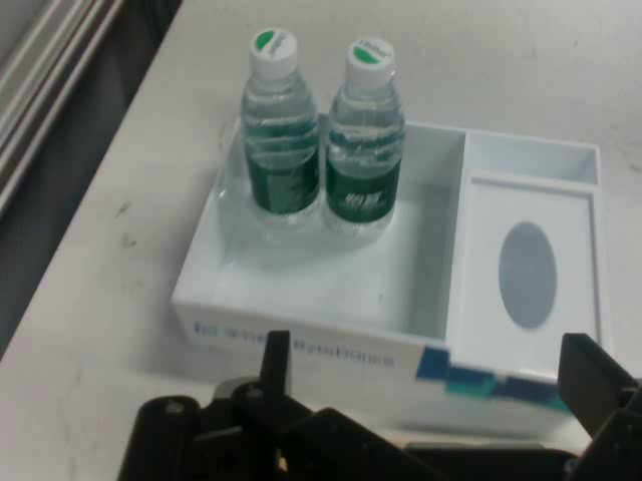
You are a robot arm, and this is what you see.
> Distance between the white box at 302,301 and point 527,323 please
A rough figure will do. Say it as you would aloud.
Seven inches.
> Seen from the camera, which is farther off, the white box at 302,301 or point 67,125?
Point 67,125.
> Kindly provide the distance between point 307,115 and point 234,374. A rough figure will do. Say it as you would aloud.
Eight inches.
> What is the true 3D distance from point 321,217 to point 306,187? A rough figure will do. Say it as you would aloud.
Two inches.
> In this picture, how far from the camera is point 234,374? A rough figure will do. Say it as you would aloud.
Eighteen inches.
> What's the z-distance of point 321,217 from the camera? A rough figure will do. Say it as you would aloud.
Twenty-one inches.
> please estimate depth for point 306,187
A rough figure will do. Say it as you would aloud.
Nineteen inches.
